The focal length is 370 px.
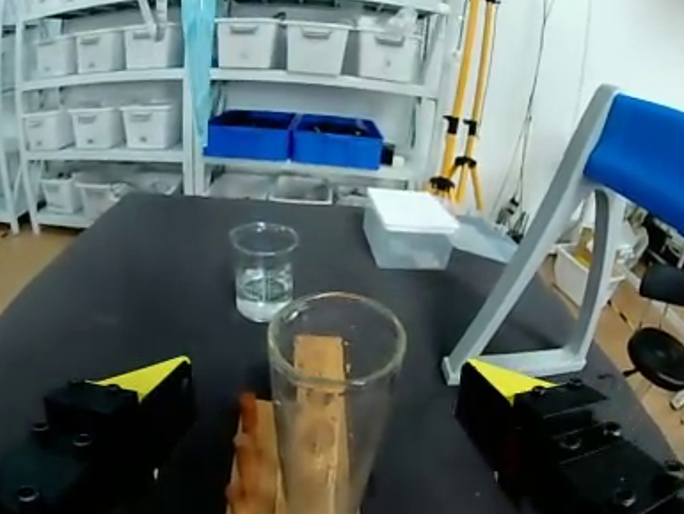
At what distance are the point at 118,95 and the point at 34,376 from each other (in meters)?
2.275

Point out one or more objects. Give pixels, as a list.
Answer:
- test tube (331,440)

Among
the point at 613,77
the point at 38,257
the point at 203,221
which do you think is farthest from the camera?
the point at 613,77

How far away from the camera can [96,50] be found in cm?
140.8

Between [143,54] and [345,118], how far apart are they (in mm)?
1205

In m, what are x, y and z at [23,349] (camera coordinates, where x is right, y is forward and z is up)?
(-0.304, 0.256, -0.096)

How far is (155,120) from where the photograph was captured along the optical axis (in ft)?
5.275

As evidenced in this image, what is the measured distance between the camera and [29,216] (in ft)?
6.489

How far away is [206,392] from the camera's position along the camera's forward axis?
0.278 meters

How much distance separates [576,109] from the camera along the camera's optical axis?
86.62 inches

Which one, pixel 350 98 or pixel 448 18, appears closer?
pixel 448 18

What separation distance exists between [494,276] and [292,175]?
1778 mm

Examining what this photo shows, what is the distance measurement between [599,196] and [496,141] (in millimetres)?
2304

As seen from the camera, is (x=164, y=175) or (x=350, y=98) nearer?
(x=164, y=175)

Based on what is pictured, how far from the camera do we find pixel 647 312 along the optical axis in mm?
1830

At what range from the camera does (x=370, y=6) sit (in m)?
1.574

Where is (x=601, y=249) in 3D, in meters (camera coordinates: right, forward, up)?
(0.225, 0.268, 0.002)

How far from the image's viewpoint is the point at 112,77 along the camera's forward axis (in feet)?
4.772
